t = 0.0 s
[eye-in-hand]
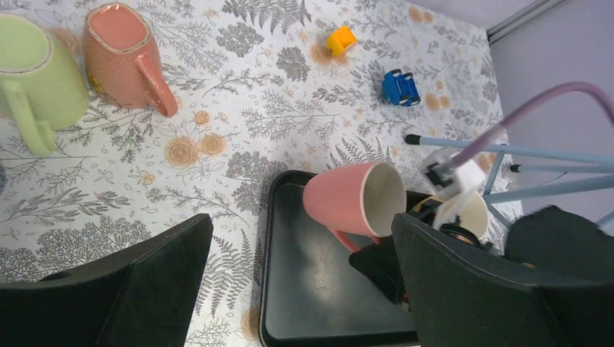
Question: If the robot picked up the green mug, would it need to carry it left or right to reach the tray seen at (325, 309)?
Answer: Right.

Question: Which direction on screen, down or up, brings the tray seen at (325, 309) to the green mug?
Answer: Up.

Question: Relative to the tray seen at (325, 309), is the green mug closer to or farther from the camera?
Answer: Closer.

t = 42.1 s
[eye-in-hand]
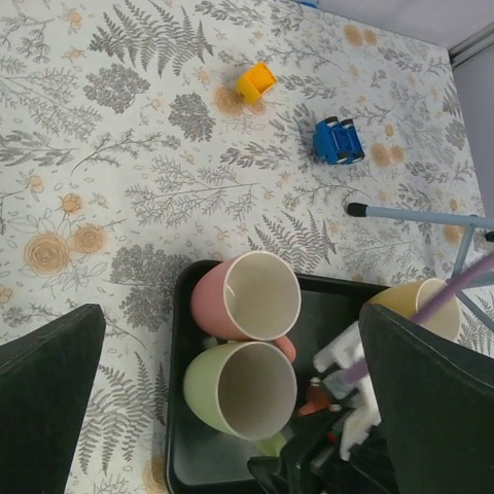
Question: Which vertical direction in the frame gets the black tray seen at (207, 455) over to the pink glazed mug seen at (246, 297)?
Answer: Up.

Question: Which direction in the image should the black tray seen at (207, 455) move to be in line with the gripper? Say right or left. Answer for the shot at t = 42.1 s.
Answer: Right.

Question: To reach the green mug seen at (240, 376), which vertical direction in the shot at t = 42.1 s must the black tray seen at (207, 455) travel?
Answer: Up.

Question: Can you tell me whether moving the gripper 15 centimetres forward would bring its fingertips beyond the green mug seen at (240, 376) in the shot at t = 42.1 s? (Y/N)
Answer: Y.

